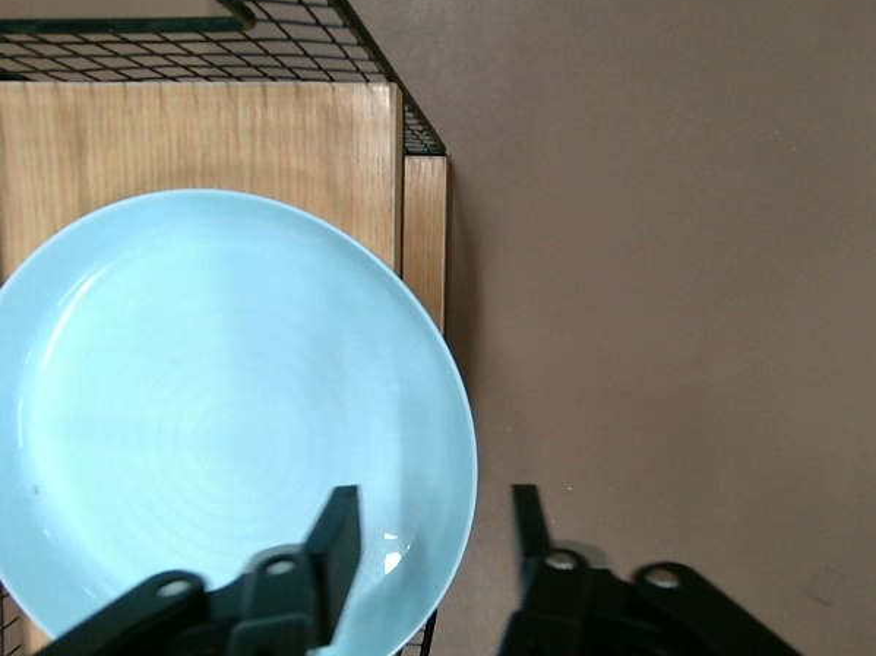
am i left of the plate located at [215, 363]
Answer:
No.
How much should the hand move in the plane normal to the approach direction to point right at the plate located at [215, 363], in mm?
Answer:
left by 82, up by 34
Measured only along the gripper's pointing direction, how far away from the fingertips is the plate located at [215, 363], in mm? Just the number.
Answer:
47
